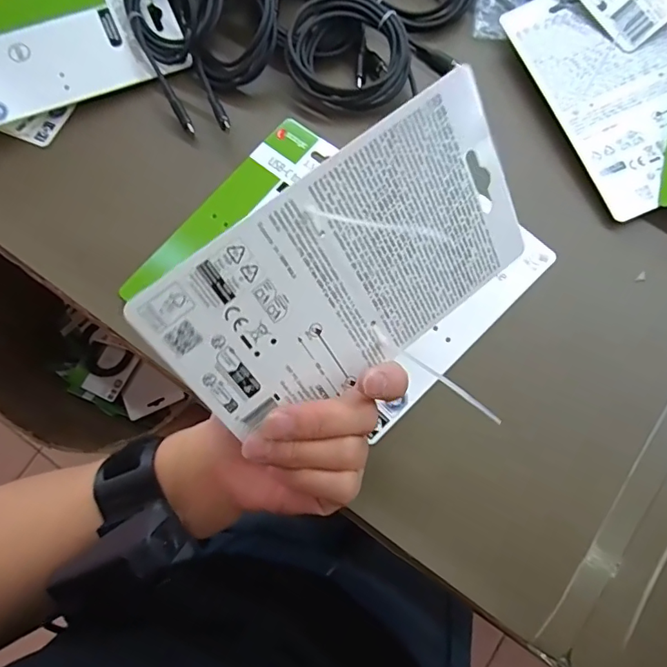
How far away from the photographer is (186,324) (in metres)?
0.20

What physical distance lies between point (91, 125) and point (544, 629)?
462mm

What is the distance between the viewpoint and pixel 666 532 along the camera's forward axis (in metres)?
0.26

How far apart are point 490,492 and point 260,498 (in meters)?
0.16

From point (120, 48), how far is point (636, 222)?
39.8 centimetres

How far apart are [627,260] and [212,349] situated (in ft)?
0.91

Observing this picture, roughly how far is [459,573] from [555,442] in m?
0.10

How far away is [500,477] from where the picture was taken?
0.31m

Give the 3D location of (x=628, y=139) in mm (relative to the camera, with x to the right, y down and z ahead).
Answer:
(201, -131, 326)

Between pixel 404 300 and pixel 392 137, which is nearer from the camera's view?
pixel 392 137

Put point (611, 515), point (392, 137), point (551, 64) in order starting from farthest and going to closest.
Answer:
point (551, 64) > point (611, 515) > point (392, 137)

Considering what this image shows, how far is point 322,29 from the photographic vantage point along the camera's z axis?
1.179 ft

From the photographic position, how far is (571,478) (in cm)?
28.8

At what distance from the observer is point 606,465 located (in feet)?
0.92

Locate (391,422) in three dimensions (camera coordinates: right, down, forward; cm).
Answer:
(3.6, 5.6, 29.3)

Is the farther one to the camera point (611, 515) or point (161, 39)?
point (161, 39)

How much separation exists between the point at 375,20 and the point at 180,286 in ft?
0.91

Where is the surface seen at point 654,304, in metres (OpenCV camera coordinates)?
(0.208, -0.018, 0.304)

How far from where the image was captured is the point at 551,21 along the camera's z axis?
1.159 feet

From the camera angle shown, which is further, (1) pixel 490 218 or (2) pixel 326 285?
(1) pixel 490 218

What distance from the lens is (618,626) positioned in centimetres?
24.9

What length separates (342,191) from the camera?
0.21 meters

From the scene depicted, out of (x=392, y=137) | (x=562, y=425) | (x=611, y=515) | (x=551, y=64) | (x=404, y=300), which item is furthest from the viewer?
(x=551, y=64)
